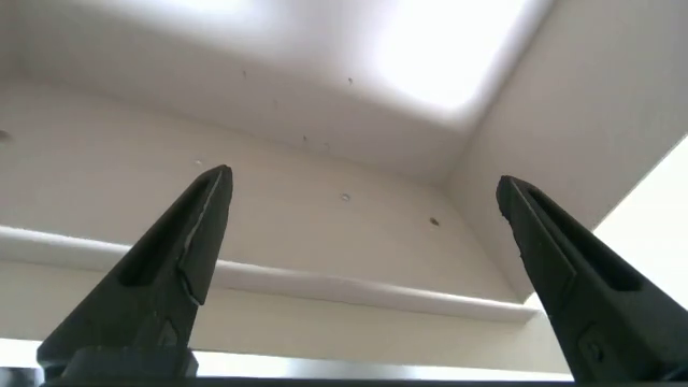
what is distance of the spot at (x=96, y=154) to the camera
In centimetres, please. 18.3 cm
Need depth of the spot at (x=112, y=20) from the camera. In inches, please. 8.4 in
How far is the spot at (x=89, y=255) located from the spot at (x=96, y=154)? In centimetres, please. 6.6 cm
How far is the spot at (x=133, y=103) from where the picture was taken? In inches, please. 9.4 in
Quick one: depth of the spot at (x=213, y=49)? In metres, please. 0.233 m
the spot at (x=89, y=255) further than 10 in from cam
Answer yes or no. no
